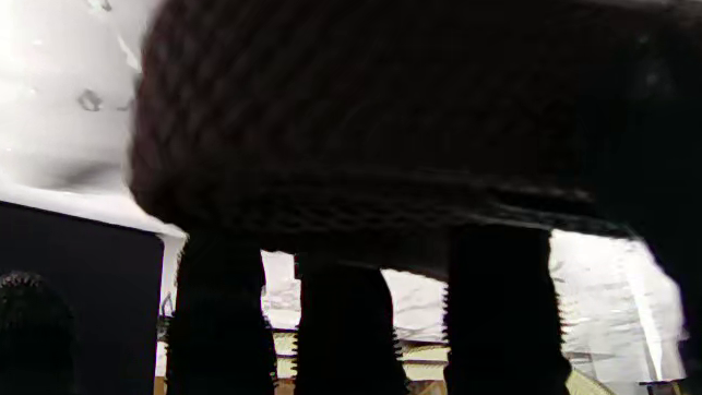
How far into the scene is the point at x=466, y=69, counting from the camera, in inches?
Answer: about 3.3 in
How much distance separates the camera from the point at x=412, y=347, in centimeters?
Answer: about 45.1 cm
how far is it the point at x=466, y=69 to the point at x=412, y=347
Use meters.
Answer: about 0.389 m
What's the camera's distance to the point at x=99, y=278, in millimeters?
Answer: about 180 mm
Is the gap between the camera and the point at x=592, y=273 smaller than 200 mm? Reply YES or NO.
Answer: NO
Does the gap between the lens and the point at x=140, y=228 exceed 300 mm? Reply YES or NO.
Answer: NO
